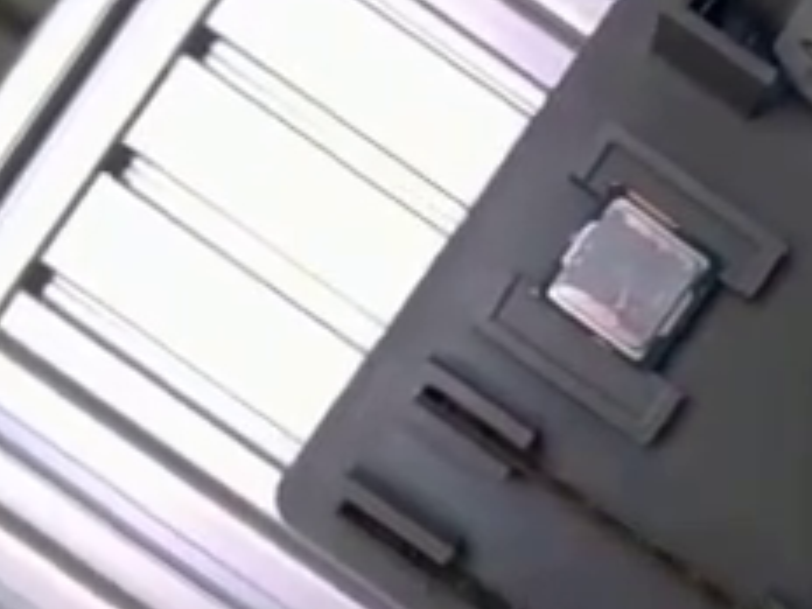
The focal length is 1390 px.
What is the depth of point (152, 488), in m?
0.377
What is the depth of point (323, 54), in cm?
37.5
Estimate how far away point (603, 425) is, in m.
0.367
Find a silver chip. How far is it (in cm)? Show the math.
Position in the image: (624, 281)
Opposite edges: (574, 237), (684, 317)
Size in the image = sqrt((684 - 574)^2 + (317 - 237)^2) = 136 px
Physical size ≈ 3.5 cm
Depth = focal length * physical size / size in the image = 1390 * 3.5 / 136 = 35.8 cm
